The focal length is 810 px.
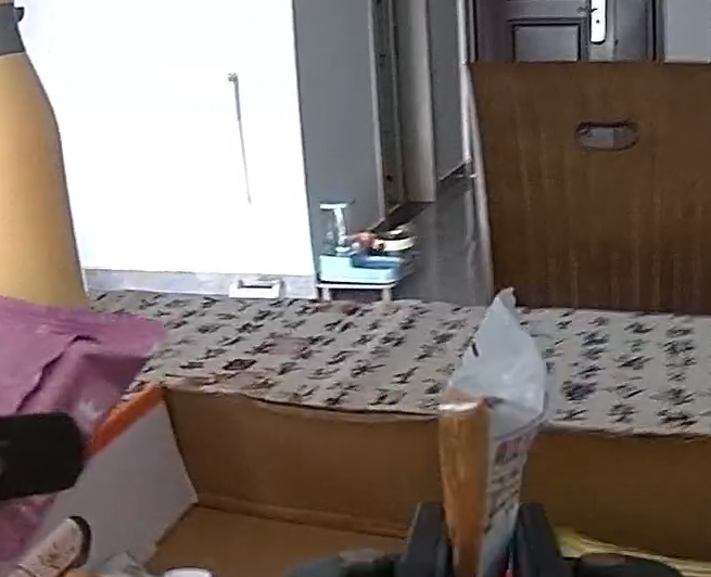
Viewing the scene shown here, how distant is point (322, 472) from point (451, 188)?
4187mm

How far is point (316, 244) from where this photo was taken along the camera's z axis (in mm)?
3006

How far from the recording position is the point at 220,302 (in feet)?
2.426

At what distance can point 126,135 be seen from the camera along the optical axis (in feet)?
10.107

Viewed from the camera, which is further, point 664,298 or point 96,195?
point 96,195

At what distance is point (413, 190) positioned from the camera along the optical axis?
416.8 cm

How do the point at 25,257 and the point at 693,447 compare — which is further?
the point at 25,257

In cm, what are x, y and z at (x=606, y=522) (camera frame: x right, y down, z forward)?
(10.7, 10.2, 32.9)

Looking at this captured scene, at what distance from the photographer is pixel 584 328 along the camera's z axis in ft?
1.967

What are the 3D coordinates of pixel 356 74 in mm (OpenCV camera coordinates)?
(-11, -901, 3331)

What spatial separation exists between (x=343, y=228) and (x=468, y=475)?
3036 mm

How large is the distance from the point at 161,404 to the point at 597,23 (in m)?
4.579

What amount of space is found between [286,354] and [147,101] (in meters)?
2.635

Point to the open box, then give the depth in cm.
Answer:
[313, 450], 37.4 cm

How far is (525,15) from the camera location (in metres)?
4.546

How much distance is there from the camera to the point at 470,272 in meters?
3.164

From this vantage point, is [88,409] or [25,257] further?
[25,257]

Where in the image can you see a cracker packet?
[493, 418]

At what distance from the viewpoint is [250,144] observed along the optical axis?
9.575ft
